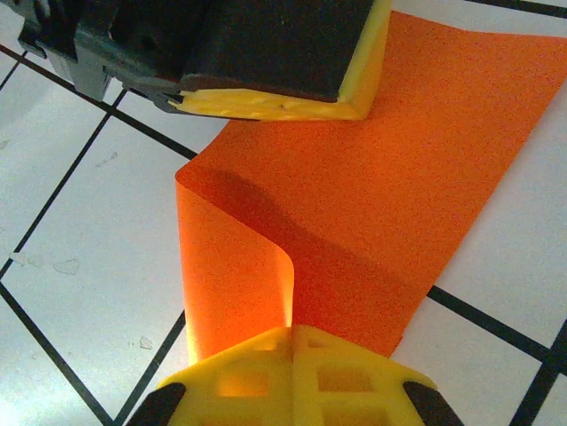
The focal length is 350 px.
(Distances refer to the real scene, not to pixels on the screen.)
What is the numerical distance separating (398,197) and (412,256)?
0.065ft

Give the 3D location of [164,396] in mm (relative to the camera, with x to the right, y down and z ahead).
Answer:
(-21, 31, 60)

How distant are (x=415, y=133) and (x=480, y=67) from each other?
3.1 cm

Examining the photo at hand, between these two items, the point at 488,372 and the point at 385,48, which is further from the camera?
the point at 385,48

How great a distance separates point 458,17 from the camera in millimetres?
125

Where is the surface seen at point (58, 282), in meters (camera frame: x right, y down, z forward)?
(-0.100, 0.029, 0.154)

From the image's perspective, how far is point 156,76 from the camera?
74mm

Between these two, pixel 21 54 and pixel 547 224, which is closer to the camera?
pixel 547 224

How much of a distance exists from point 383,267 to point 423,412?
0.058 meters

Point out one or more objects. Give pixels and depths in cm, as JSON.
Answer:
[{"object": "table", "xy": [80, 231], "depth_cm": 15.9}, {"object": "sheet", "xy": [390, 186], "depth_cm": 11.6}]

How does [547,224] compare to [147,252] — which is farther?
[147,252]

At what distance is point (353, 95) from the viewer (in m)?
0.091

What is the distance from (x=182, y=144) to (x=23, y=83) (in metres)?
0.135

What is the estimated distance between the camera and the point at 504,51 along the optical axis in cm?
11.5

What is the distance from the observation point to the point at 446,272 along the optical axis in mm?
103

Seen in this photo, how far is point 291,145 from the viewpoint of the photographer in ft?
0.434

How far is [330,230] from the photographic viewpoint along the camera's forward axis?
11.8 cm

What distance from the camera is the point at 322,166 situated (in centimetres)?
12.6
